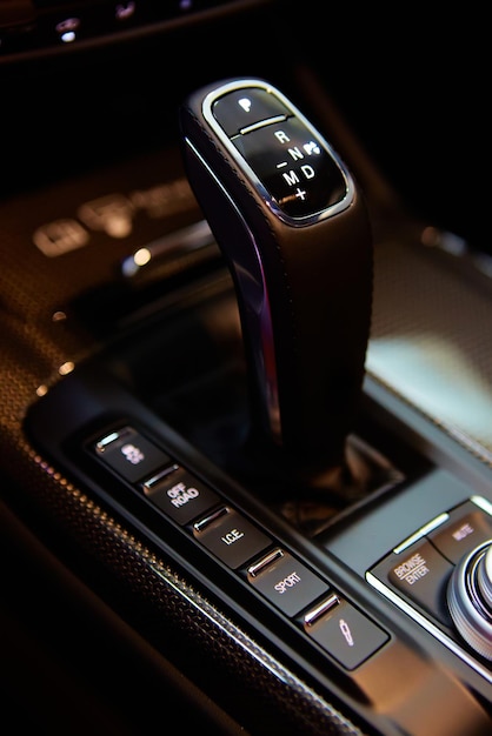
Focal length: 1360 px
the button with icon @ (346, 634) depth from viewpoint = 40.6 cm
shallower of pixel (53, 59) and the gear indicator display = the gear indicator display
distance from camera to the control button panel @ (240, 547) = 42.5 cm
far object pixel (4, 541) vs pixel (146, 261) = pixel (146, 261)
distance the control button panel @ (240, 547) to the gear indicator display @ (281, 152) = 12.2 cm
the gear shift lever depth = 39.6 cm
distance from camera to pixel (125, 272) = 52.0 cm
